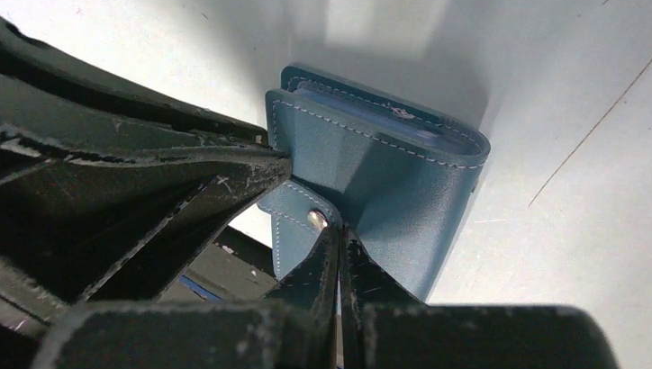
Prompt: Between the silver clasp snap located at (318,217) and the card holder located at (388,162), what's the distance in mm? A rough figure will do. Answer in JSON.
Response: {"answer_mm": 39}

Prompt: Depth to the card holder located at (388,162), please. I need it in mm. A rough figure will do. Answer in JSON.
Response: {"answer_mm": 121}

Prompt: From this vantage point, how far off is the surface at (12,6) in mm? A rough figure will do. Answer in JSON.
Response: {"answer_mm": 197}

